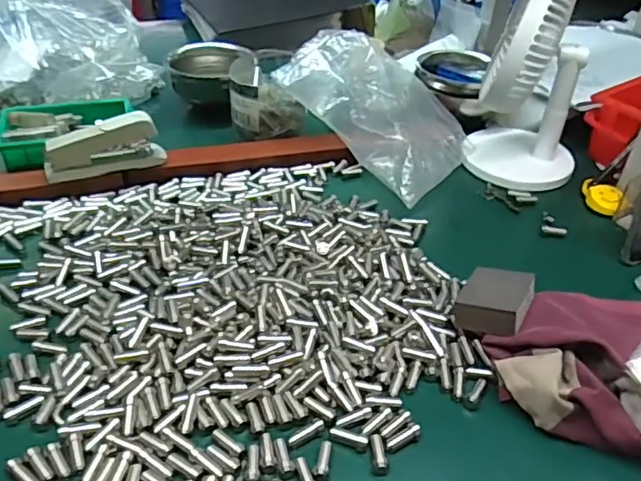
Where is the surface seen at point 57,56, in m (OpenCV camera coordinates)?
(-0.347, -0.243, 0.762)

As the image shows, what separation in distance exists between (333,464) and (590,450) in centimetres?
18.5

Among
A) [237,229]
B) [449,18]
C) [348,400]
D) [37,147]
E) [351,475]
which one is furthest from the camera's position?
[449,18]

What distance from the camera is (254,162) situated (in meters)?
0.673

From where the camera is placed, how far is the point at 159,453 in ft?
1.256

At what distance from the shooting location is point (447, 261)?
791 millimetres

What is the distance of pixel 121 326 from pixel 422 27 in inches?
28.08

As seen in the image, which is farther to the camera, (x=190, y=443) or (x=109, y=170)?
(x=109, y=170)

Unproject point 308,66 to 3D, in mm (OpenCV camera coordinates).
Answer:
(-14, -202, 671)

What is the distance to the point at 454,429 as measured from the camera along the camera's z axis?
417 mm

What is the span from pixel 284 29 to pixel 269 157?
1.456 feet

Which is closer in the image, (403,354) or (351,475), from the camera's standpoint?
(351,475)

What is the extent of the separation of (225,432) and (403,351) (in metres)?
0.151

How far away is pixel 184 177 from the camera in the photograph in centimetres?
64.7

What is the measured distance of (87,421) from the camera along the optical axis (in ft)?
1.307

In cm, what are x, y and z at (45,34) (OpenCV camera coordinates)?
(-35.7, -26.7, 74.9)

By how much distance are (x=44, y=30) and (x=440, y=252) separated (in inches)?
23.58

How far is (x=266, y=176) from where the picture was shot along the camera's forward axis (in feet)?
2.164

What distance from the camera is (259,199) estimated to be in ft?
2.022

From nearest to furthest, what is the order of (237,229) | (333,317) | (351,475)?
(351,475) → (333,317) → (237,229)

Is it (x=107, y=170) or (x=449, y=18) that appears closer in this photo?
(x=107, y=170)

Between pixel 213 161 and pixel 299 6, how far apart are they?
1.700ft

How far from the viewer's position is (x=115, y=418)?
0.401 metres
